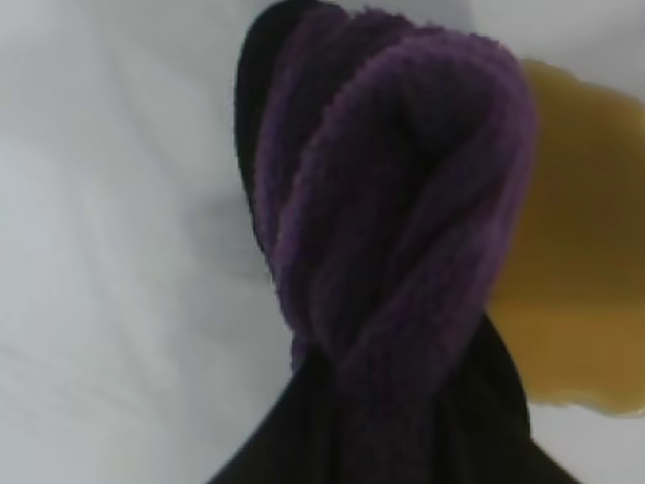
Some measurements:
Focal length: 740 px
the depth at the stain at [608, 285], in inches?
5.7
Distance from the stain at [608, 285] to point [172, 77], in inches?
4.4
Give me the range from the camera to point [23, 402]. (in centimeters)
23.1
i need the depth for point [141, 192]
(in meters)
0.193
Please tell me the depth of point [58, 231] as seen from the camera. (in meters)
0.208
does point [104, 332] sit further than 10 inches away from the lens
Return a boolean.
False
